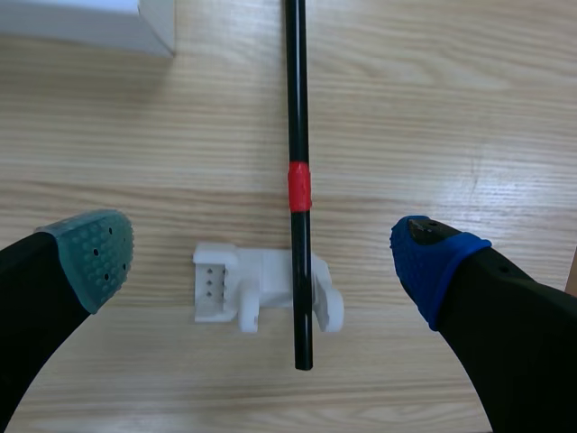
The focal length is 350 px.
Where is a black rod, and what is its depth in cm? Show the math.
Location: (297, 108)
Edges: (289, 185), (310, 184)
Span in pixels = √((310 - 289)² + (185 - 184)²) = 21 px
True span ≈ 1.3 cm
Depth = focal length · true span / span in pixels = 350 · 1.3 / 21 = 21.7 cm
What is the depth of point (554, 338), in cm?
6.1
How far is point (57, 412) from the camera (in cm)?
25.0
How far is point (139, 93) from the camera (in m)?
0.208
